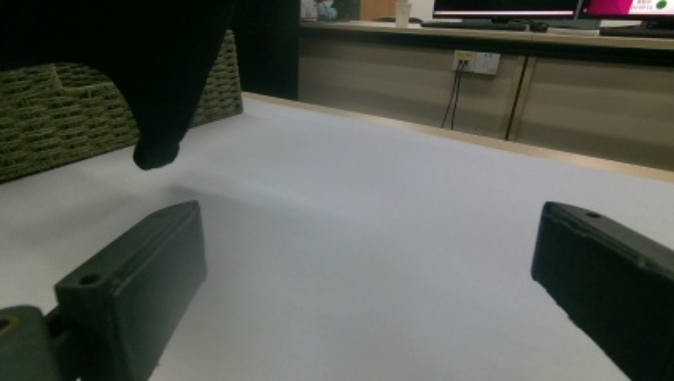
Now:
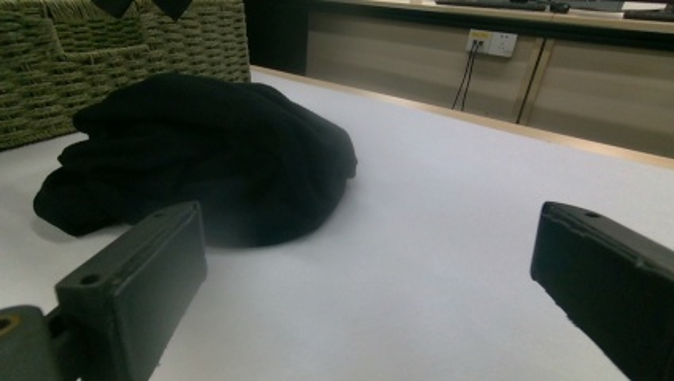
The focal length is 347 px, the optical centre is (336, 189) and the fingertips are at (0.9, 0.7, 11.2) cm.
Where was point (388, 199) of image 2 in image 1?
[383, 212]
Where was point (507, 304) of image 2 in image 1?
[504, 308]
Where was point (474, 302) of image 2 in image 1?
[470, 307]
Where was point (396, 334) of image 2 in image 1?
[391, 339]
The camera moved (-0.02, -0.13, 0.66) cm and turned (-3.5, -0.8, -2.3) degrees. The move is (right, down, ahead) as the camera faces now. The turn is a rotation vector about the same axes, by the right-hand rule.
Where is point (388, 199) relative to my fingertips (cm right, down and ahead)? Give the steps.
Same point in image 1: (383, 212)
Lens distortion: small
Without the rotation = (383, 212) rotated by (3.5, 0.8, 2.3) degrees = (387, 193)
Parallax in y = 193 - 199 = -6 px, too small to triangulate
Estimated depth ≈ 27.2 cm
Right of the camera = (x - centre x) * depth / focal length = (388 - 336) * 27.2 / 347 = 4.1 cm
Down from the camera = (y - centre y) * depth / focal length = (199 - 189) * 27.2 / 347 = 0.8 cm
Offset = (right, down, depth) - fingertips = (4.1, 0.8, 27.2) - (0.9, 0.7, 11.2) = (3.2, 0.1, 16.0) cm
If I closed now, would that point be between the fingertips? no
